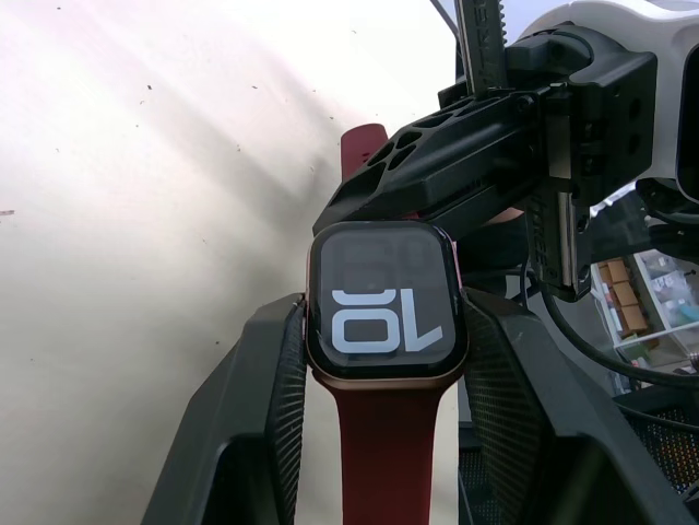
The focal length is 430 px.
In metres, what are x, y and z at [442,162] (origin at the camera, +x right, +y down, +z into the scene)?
(0.024, -0.025, 0.108)

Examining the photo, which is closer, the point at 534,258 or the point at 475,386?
the point at 475,386

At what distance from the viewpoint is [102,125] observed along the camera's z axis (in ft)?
0.478

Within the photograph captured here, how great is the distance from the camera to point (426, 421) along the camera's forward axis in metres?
0.089

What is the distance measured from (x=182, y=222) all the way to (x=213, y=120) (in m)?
0.055

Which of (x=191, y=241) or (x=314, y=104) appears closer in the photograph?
(x=191, y=241)

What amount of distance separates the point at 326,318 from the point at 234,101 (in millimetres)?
144

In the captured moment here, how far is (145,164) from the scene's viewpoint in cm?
15.1

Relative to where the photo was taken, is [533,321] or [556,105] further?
[556,105]

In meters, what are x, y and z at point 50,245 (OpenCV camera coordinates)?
(-0.082, -0.005, 0.120)

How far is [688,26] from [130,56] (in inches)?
7.15

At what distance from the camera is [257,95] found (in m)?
0.210

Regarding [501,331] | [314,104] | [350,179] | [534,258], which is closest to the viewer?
[501,331]

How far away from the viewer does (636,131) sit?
0.395ft

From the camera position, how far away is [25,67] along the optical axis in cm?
13.5

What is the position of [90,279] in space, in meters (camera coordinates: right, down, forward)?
(-0.073, 0.005, 0.123)

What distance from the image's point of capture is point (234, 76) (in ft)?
0.671

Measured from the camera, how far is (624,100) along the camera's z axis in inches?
4.45

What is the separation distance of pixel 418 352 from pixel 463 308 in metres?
0.015

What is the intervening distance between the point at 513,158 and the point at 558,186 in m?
0.020

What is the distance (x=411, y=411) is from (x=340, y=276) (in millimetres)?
32

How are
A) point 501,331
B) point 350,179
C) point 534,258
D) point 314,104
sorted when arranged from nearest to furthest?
point 501,331 < point 350,179 < point 534,258 < point 314,104

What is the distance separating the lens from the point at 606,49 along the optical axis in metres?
0.120
